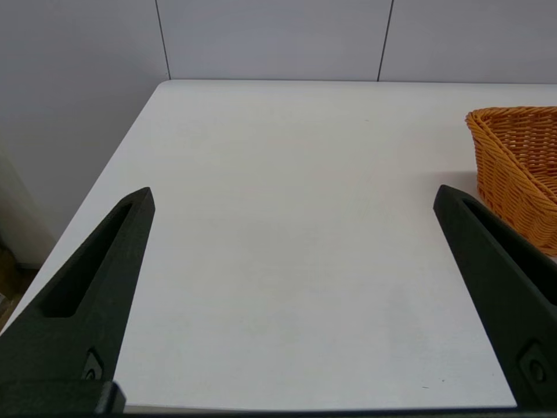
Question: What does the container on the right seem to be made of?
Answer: Wicker or a similar woven material

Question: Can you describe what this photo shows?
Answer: A mostly bare white tabletop fills the view, with plain grey panels behind it and to the left. A brown woven basket sits at the right side, partly cut off by the edge of the photo. Two dark gripper fingers reach in from the lower left and lower right.

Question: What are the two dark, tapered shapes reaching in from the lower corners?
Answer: The gripper's fingers

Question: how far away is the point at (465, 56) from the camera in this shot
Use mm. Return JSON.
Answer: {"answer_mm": 687}

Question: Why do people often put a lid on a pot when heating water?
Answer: A lid keeps heat and steam in, so the water boils sooner.

